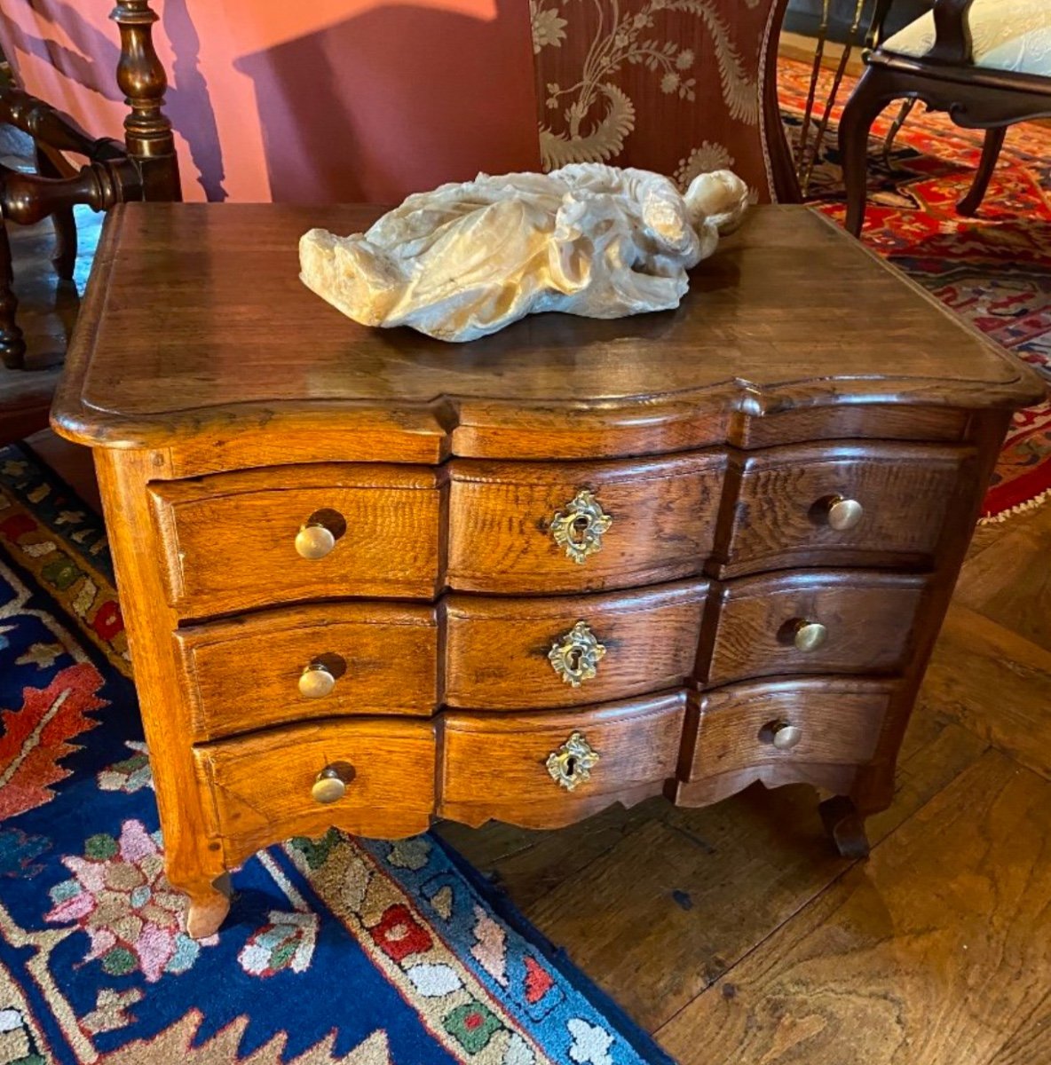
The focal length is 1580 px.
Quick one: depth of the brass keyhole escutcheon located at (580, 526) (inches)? 40.9 inches.
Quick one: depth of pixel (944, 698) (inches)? 60.7 inches.
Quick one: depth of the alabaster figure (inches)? 41.9 inches.
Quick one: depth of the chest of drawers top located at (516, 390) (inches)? 39.3 inches.
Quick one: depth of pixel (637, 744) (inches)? 46.3 inches.
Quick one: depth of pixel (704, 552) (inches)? 42.8 inches.
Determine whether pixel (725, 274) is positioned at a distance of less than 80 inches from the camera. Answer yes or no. Yes.
